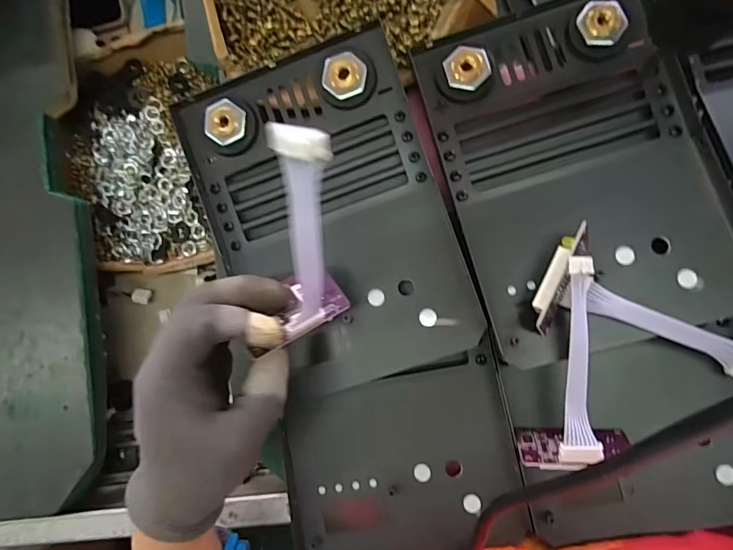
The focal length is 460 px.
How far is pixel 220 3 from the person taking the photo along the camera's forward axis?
0.340 m

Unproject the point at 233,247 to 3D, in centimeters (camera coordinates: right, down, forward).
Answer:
(-9.2, -1.9, 32.2)

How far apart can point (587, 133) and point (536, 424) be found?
0.646 feet

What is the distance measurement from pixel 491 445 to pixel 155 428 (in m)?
0.205

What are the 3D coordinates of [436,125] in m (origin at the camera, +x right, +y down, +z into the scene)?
(0.047, -0.100, 0.308)

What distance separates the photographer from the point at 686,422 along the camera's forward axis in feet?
0.932

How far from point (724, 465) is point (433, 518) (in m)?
0.178

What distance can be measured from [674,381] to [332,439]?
8.81 inches

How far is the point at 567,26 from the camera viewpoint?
0.962ft

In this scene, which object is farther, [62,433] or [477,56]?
[62,433]

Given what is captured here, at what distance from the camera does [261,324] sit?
0.231 meters

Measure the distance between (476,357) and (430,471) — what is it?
3.21 inches

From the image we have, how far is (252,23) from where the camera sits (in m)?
0.349

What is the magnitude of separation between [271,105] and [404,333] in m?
0.178

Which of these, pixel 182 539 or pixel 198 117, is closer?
pixel 182 539

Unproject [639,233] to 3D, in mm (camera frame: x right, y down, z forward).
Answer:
(185, -28, 312)

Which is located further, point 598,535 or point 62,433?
point 62,433

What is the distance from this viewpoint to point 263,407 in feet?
0.753

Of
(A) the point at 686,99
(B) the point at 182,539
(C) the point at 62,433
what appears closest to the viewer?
(B) the point at 182,539

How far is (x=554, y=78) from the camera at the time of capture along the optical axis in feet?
0.991

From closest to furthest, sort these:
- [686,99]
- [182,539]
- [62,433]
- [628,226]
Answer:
[182,539] → [686,99] → [628,226] → [62,433]

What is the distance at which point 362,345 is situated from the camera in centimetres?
30.9

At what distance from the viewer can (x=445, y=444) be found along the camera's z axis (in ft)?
1.016
